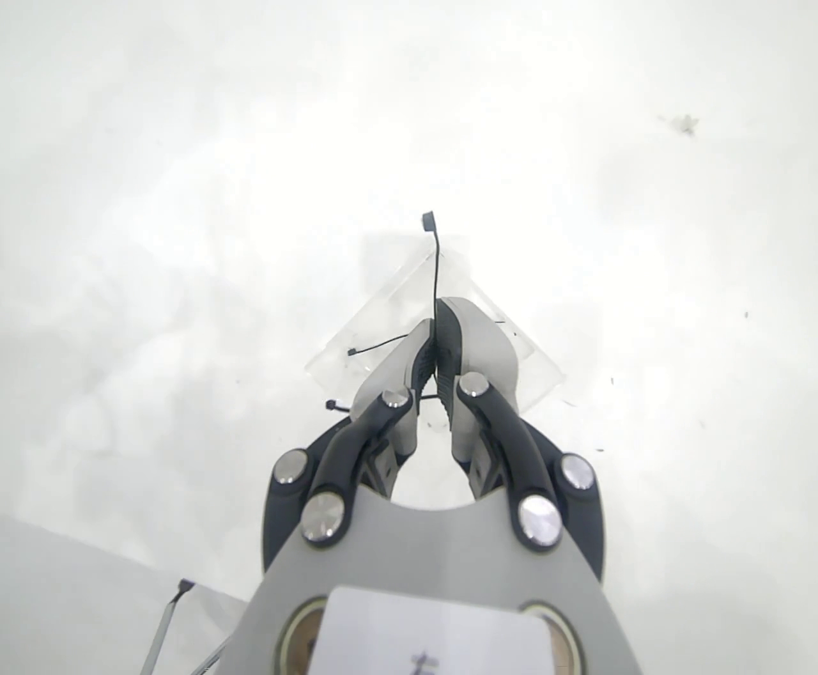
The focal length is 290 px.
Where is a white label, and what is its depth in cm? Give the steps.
Pixel: (370, 631)
Endpoints: (319, 630), (548, 630)
Apparent span = 548 − 319 = 229 px
Actual span ≈ 3.7 cm
Distance = focal length × actual span / apparent span = 290 × 3.7 / 229 = 4.7 cm
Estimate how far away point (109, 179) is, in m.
0.185
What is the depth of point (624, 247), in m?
0.163
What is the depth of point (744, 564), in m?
0.187
